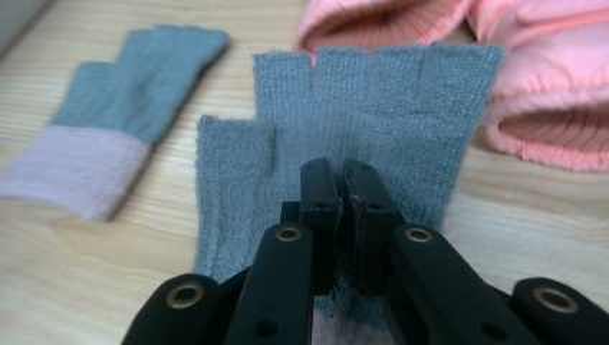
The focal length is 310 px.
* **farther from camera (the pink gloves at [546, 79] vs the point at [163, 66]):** point at [163, 66]
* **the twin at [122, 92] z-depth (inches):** 8
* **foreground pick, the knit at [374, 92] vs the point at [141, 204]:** knit at [374, 92]
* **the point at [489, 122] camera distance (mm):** 138
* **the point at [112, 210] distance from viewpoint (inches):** 7
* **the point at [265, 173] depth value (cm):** 10
